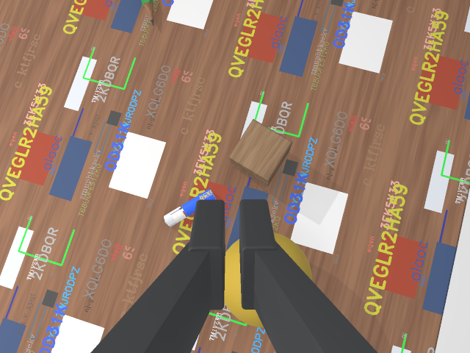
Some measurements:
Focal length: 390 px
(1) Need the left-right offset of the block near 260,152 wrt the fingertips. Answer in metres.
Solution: It's 0.022 m right.
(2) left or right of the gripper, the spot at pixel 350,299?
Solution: Right for the spot at pixel 350,299.
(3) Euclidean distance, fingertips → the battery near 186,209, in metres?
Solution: Roughly 0.169 m.
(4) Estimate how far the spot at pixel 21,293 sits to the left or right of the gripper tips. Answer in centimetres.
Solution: Roughly 17.3 cm left.
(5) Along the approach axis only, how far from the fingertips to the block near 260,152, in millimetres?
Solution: Approximately 147 mm.
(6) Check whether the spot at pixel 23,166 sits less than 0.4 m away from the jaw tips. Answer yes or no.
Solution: yes
